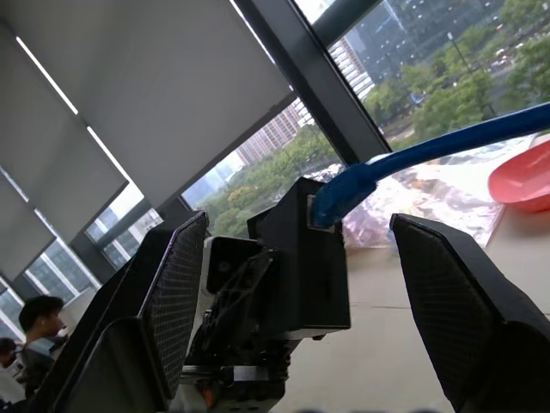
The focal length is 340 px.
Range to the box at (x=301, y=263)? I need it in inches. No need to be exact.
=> 5 in
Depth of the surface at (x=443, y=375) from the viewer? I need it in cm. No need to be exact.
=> 8 cm
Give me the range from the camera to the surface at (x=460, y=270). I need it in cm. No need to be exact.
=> 7 cm
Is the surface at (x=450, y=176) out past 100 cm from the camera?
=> no
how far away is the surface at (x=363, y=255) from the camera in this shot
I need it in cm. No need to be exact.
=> 59 cm
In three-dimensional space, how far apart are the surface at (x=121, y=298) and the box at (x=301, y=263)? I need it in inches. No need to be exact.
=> 3 in
